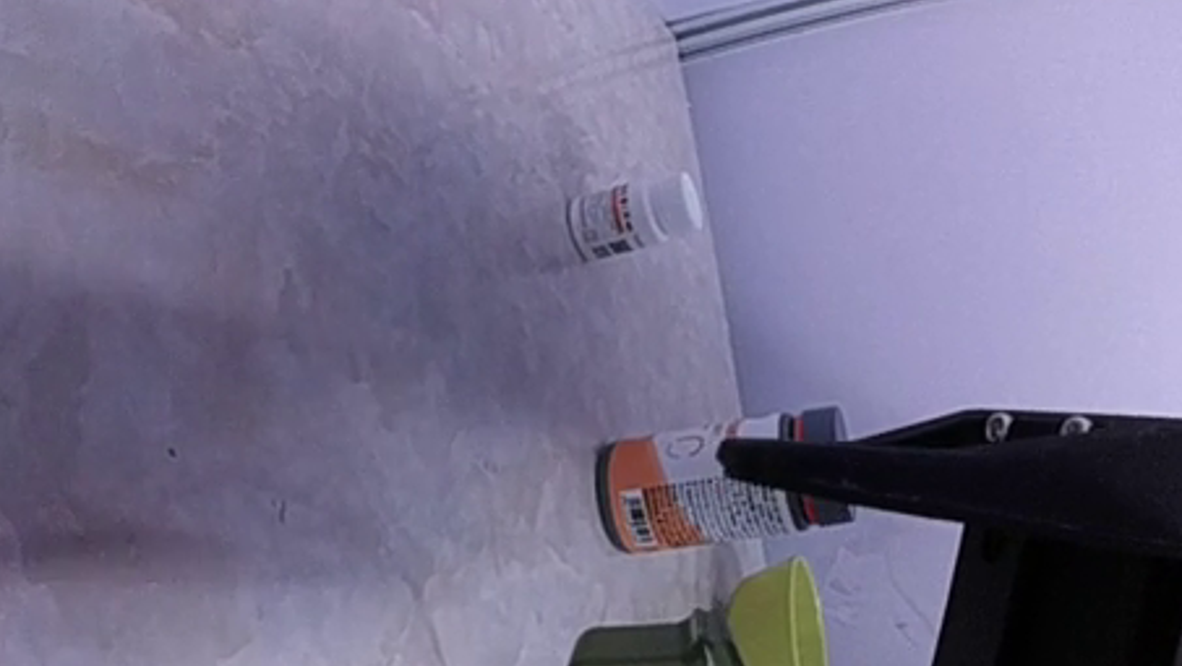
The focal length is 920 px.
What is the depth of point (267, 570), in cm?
20.5
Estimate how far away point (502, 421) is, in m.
0.335
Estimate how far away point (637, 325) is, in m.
0.507
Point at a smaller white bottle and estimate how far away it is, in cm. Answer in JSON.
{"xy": [630, 215], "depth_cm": 42.4}
